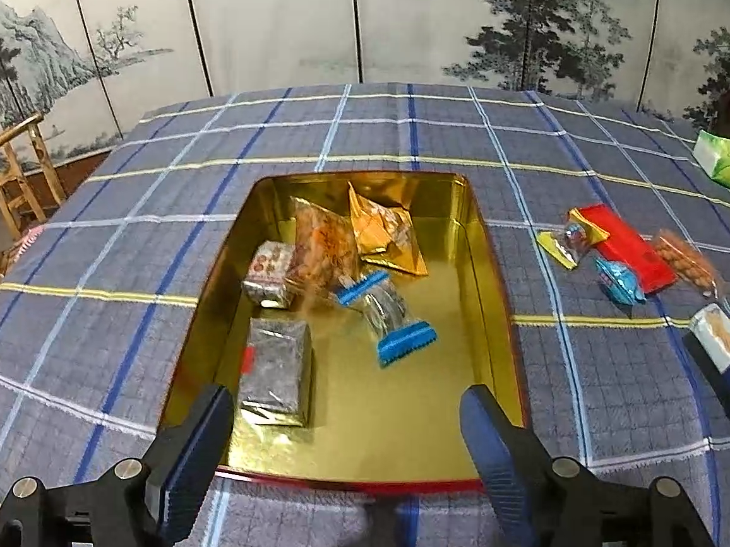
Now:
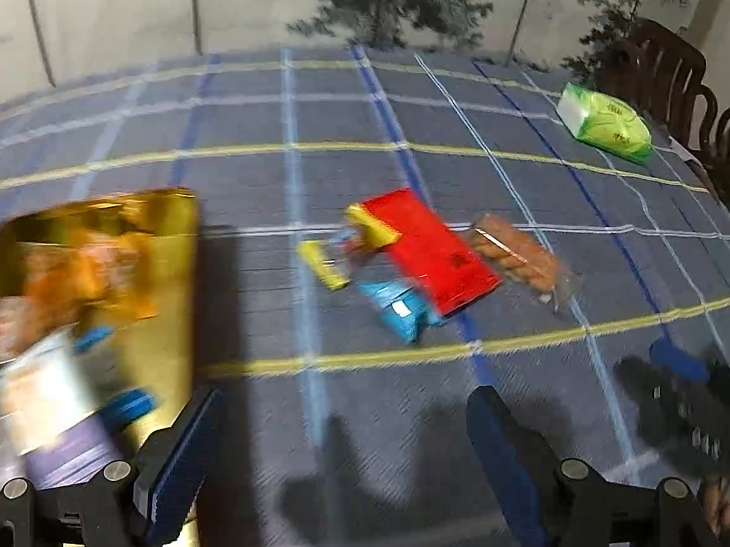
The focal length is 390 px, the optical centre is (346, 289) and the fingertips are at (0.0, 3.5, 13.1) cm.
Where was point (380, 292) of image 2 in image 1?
[604, 273]
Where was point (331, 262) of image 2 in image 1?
[564, 249]
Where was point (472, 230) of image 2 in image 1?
[654, 238]
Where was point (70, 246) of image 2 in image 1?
[331, 210]
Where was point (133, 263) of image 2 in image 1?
[409, 227]
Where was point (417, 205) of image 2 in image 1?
[614, 216]
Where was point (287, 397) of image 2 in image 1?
[546, 342]
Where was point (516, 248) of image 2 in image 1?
[686, 254]
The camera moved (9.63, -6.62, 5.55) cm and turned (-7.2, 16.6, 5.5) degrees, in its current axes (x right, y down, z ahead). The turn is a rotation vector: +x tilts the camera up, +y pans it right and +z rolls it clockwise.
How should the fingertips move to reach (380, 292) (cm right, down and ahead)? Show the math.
Same point in image 1: (604, 273)
Lens distortion: too large to triangulate
Depth ≈ 22.6 cm
Right of the camera = (x - centre x) × depth / focal length = (380 - 346) × 22.6 / 390 = 2.0 cm
Down from the camera = (y - centre y) × depth / focal length = (292 - 289) × 22.6 / 390 = 0.2 cm
From the fingertips = (right, down, depth) - fingertips = (2.0, 0.2, 22.6) - (0.0, 3.5, 13.1) = (2.0, -3.3, 9.5) cm
Between the fingers? no
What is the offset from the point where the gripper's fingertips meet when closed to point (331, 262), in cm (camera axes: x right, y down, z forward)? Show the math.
Same point in image 1: (564, 249)
Lens distortion: too large to triangulate
Depth ≈ 26.1 cm
Right of the camera = (x - centre x) × depth / focal length = (331 - 346) × 26.1 / 390 = -1.0 cm
Down from the camera = (y - centre y) × depth / focal length = (262 - 289) × 26.1 / 390 = -1.8 cm
From the fingertips = (right, down, depth) - fingertips = (-1.0, -1.8, 26.1) - (0.0, 3.5, 13.1) = (-1.0, -5.3, 13.0) cm
Between the fingers? no
